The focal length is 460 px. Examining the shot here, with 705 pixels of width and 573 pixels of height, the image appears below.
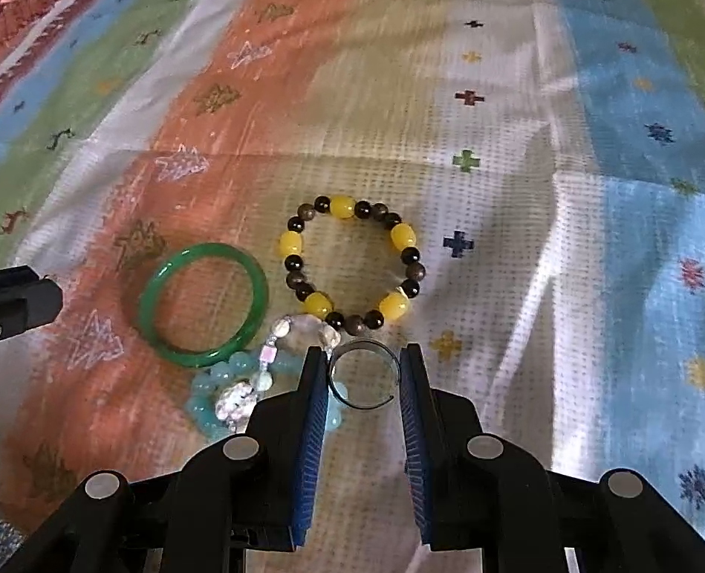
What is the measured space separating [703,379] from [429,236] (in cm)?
16.7

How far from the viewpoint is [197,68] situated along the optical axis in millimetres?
348

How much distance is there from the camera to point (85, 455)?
19.8 centimetres

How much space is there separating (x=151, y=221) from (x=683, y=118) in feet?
1.265

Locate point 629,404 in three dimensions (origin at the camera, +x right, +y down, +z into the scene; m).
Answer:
(0.129, 0.058, 0.182)

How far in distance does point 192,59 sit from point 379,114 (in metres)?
0.201

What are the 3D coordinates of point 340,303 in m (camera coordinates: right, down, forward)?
(-0.006, 0.009, 0.228)

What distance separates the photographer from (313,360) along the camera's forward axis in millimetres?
115

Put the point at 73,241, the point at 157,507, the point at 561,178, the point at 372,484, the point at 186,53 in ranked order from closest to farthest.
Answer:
1. the point at 157,507
2. the point at 372,484
3. the point at 561,178
4. the point at 73,241
5. the point at 186,53

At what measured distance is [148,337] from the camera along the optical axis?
0.756 feet

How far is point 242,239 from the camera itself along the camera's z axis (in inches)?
10.02

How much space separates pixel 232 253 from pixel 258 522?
0.199 m

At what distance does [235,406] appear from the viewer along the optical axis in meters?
0.203

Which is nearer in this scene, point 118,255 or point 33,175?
point 118,255

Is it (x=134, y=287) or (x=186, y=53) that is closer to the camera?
(x=134, y=287)

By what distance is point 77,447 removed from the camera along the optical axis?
0.200m

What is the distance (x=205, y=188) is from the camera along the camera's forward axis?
277 mm
